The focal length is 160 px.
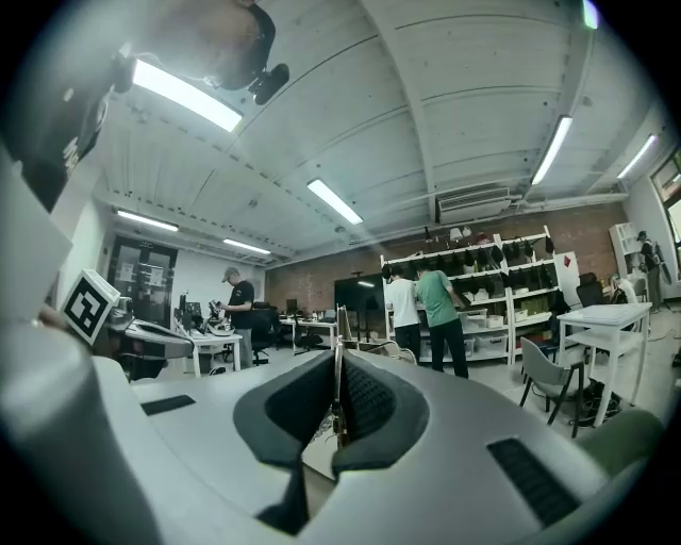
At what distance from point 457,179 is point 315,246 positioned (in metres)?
3.728

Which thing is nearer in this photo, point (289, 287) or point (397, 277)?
point (397, 277)

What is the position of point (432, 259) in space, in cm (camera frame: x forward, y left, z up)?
(243.1, -156.6, 17.1)

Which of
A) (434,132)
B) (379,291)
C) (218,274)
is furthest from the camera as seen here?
(218,274)

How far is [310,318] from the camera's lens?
416.7cm

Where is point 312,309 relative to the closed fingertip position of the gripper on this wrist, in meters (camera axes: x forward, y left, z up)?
(4.223, 0.695, -1.042)

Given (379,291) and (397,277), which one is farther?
(379,291)

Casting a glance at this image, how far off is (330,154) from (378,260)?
7.944ft

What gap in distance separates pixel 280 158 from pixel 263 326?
2553 millimetres

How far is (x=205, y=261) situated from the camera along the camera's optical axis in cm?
413.4

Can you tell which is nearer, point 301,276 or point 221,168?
point 221,168

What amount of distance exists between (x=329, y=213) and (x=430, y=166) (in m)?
1.925

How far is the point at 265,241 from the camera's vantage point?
4031 millimetres

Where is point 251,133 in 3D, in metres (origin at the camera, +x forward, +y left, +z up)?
(1.298, 0.925, 1.463)

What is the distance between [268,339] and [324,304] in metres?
1.876

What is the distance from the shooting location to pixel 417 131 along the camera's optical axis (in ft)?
3.949

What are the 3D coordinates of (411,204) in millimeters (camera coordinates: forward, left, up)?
(2772, -1391, 1225)

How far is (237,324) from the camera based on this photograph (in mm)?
1879

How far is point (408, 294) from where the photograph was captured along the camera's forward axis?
2073 mm

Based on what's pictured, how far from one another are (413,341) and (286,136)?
9.691ft

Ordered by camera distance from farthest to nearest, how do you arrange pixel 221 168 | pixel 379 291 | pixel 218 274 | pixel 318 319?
pixel 218 274 > pixel 318 319 > pixel 379 291 > pixel 221 168

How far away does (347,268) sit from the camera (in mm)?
3971

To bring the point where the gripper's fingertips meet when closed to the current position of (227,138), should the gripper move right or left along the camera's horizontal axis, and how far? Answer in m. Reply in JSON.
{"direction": "left", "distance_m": 1.220}

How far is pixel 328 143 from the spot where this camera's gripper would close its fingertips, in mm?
2083

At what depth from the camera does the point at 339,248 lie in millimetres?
4131

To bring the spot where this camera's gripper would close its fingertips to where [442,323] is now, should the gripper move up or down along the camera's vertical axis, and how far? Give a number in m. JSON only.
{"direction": "down", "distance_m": 0.535}

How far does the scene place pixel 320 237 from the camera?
4.078 meters
